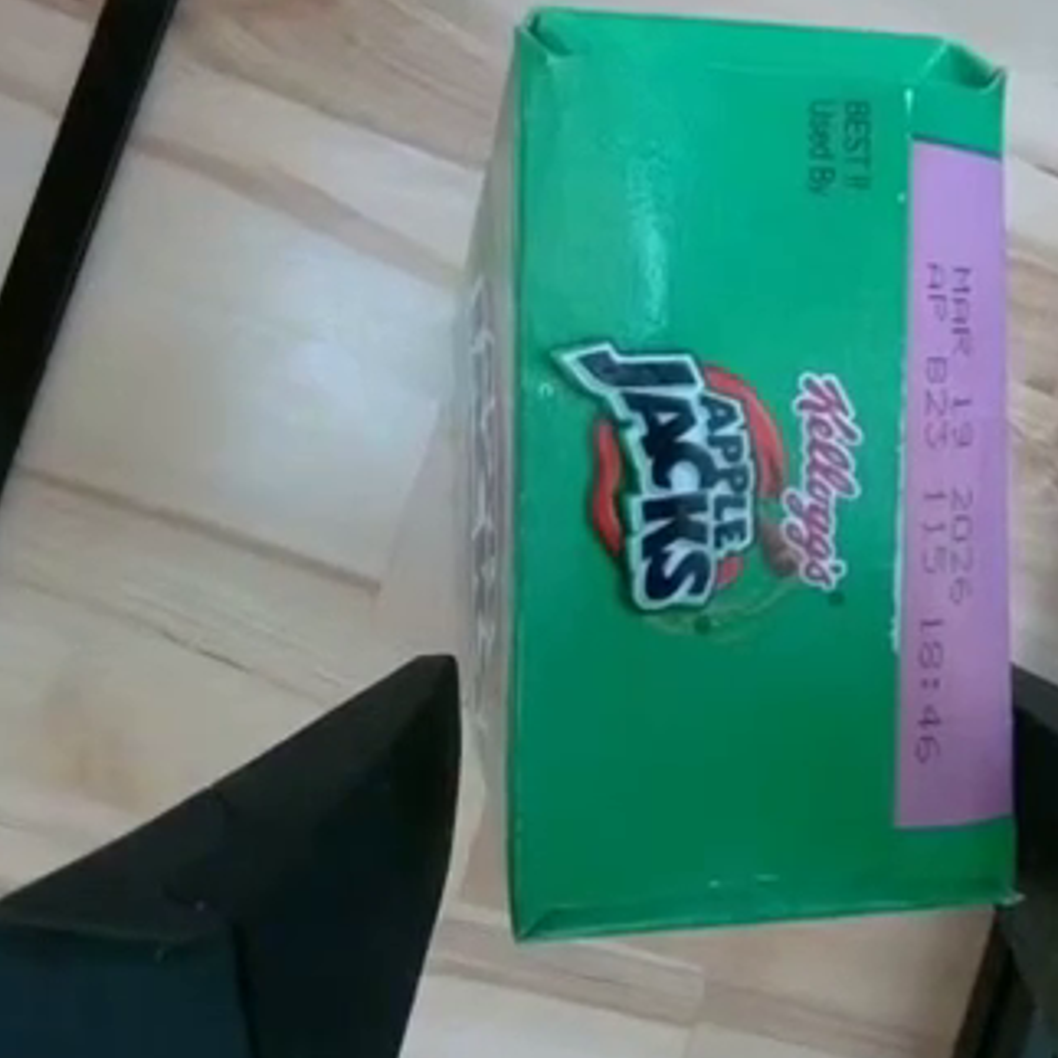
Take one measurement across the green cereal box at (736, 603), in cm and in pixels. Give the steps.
Real size ≈ 6.8 cm
Edge pixels: (731, 25), (740, 923)
Apparent size = √((740 - 731)² + (923 - 25)²) = 898 px
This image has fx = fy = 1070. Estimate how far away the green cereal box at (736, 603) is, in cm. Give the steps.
Distance from the camera = focal length × real size / apparent size = 1070 × 6.8 / 898 = 8.1 cm
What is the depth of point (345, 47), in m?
0.20
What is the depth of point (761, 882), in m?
0.08
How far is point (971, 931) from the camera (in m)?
0.21
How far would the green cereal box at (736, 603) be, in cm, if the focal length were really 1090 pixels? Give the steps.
Distance from the camera = focal length × real size / apparent size = 1090 × 6.8 / 898 = 8.3 cm
